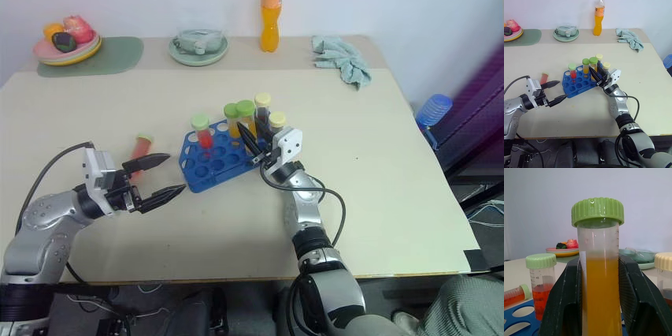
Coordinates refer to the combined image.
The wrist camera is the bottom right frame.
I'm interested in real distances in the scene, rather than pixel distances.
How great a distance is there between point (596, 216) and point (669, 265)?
9.3 centimetres

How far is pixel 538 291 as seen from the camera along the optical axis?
163mm

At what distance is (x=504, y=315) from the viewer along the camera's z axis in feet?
0.56

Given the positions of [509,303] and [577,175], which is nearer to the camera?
[509,303]

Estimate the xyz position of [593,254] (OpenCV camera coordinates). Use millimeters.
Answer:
(3, 1, 77)

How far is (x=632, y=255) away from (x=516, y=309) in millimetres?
389

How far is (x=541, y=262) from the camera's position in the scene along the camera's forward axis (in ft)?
0.51

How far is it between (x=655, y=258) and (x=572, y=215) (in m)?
0.10

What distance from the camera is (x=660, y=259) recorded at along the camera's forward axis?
5.22 inches

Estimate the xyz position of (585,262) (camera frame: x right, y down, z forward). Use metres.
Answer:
(-0.001, 0.006, 0.079)

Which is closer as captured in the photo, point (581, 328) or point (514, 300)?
point (581, 328)

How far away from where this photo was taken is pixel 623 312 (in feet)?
0.26

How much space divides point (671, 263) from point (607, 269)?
0.260 feet

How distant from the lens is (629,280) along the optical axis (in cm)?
6.7

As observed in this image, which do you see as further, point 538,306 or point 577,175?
point 577,175

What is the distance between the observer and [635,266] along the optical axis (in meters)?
0.07

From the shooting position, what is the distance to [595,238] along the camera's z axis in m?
0.08
